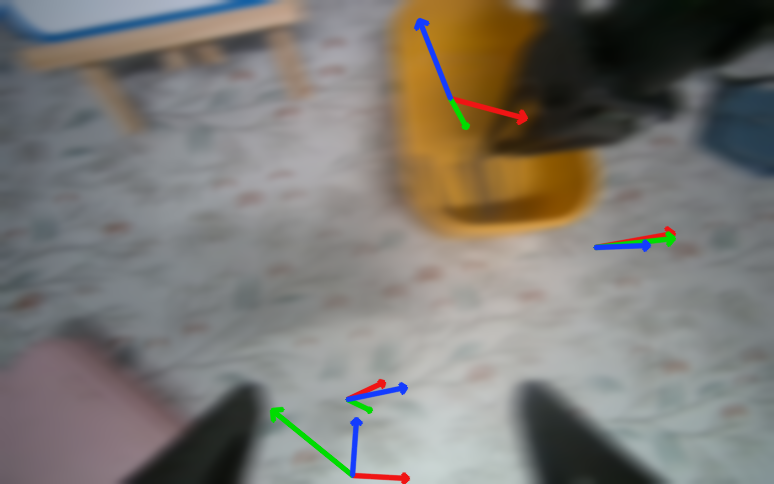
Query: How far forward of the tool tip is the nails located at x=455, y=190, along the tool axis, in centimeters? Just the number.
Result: 21.9
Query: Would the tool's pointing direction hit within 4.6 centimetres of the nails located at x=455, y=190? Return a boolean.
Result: False
